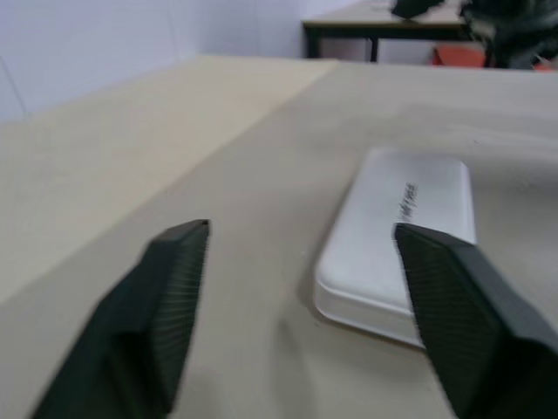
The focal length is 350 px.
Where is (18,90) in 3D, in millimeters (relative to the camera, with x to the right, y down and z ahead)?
(-411, -192, 541)

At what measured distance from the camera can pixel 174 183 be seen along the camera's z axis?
35.0 centimetres

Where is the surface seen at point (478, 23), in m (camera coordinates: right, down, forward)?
(0.164, -0.155, 0.280)

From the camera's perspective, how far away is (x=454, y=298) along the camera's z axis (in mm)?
70

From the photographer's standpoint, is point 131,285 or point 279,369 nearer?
point 131,285

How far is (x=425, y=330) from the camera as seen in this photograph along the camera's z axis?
0.083 meters

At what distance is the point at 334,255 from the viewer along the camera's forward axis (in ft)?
0.659

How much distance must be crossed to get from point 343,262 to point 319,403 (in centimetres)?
7.3

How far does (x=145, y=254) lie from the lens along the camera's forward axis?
74mm

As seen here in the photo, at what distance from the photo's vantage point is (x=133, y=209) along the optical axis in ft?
1.037

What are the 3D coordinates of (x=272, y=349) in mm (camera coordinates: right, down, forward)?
(-3, 73, 182)

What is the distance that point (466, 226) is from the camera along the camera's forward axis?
21.8cm

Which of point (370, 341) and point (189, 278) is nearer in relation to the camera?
point (189, 278)

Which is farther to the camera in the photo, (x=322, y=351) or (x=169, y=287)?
(x=322, y=351)

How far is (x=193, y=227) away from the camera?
94mm

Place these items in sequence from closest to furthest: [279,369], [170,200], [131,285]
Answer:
[131,285], [279,369], [170,200]

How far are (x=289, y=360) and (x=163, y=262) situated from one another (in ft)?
0.422

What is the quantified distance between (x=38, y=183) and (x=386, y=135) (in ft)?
1.297

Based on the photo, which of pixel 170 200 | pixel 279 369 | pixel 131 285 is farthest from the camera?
pixel 170 200

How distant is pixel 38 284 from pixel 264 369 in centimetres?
17.5

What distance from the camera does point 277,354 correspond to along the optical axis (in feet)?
0.590

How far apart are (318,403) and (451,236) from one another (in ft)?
0.374
